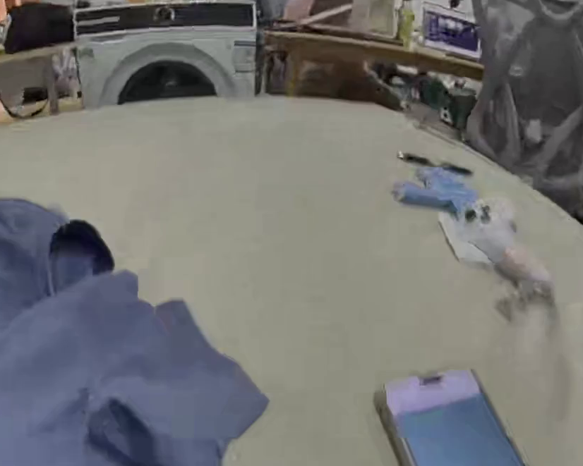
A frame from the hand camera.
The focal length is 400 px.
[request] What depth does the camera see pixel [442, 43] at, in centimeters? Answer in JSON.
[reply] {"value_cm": 162}
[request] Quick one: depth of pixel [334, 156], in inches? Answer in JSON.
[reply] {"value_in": 24}
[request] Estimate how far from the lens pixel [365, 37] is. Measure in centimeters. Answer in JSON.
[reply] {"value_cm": 133}
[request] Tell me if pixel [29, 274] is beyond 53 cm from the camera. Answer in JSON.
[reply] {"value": false}
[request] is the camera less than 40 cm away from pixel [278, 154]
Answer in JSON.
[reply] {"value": false}
